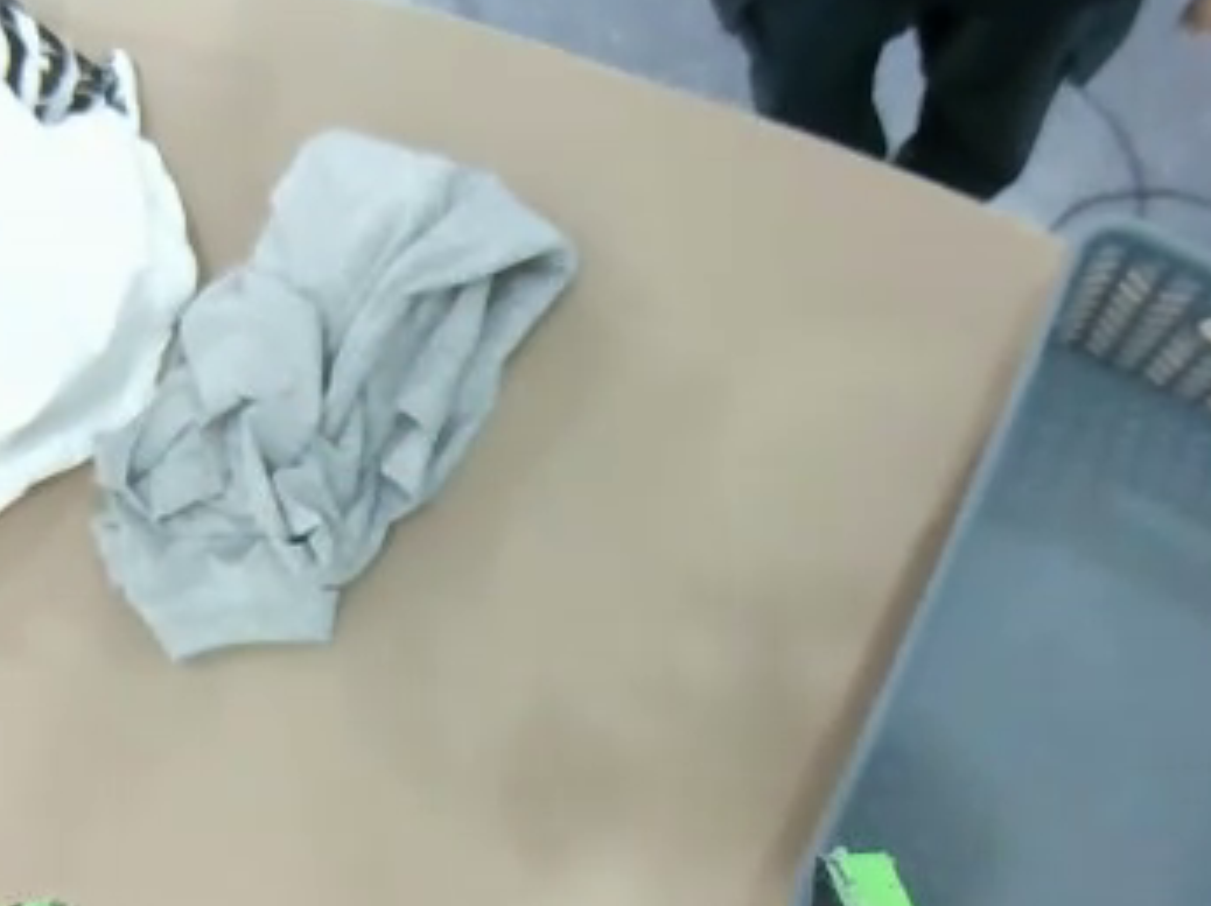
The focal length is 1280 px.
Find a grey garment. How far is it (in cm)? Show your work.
Position in the image: (334, 369)
Opposite edges: (152, 624), (475, 172)
Span in pixels = √((475 − 152)² + (624 − 172)²) = 556 px
Actual span ≈ 26.3 cm
Depth = focal length × actual span / span in pixels = 1280 × 26.3 / 556 = 60.5 cm
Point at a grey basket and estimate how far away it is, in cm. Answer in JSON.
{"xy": [1149, 764], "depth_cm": 52.4}
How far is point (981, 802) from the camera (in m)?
0.54
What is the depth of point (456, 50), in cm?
62.8
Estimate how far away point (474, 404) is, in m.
0.58
